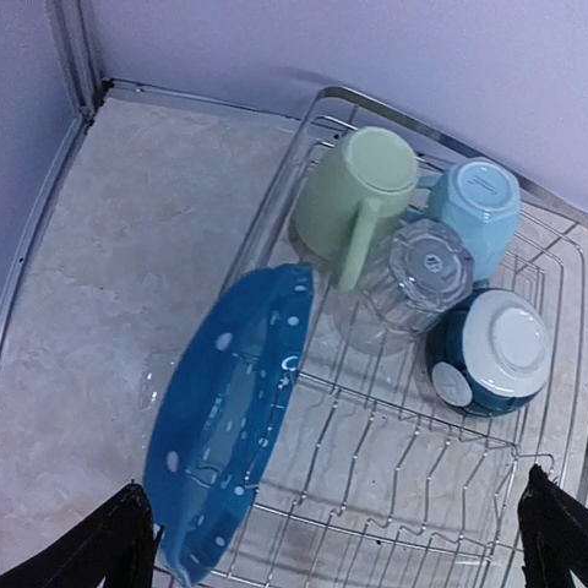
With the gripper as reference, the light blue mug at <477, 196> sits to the right.
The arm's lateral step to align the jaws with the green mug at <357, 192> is 1.8 cm right.
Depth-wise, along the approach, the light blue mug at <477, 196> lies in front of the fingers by 23.8 cm.
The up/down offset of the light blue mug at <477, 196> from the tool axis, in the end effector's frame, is 2.0 cm up.
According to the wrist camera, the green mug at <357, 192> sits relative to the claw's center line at 2.3 cm up.
